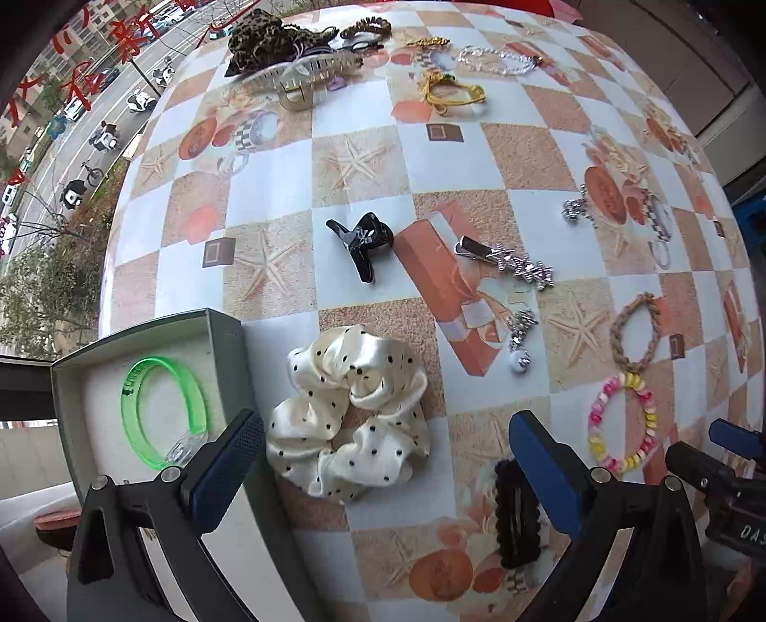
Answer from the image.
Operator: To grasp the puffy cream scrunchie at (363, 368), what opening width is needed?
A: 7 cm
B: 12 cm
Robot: A: 7 cm
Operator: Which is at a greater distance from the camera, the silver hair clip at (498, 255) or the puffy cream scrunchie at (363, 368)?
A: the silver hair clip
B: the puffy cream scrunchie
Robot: A: the silver hair clip
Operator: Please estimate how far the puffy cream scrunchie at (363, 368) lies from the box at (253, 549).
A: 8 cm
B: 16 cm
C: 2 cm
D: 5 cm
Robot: B: 16 cm
